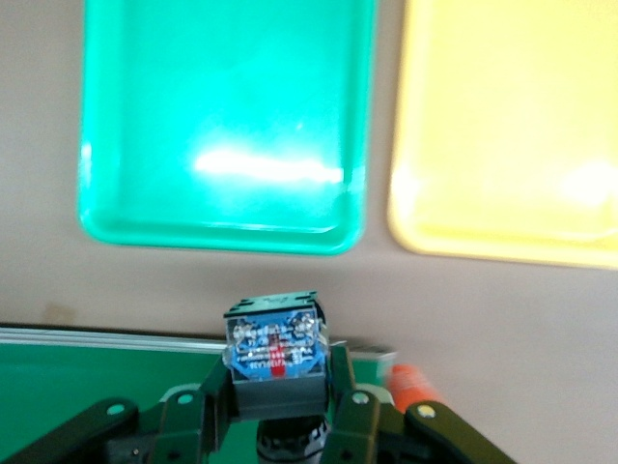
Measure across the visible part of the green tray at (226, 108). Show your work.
Real size ≈ 25.2 cm
Edges: (84, 116), (367, 128)
Size in the image = √((367 - 84)² + (128 - 116)²) = 283 px
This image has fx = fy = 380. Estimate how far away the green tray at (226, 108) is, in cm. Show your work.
Depth = focal length · real size / size in the image = 380 · 25.2 / 283 = 33.8 cm
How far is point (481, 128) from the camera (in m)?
0.366
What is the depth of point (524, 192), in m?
0.372
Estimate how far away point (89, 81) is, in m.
0.325
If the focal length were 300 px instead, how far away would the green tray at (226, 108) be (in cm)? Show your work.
Depth = focal length · real size / size in the image = 300 · 25.2 / 283 = 26.7 cm
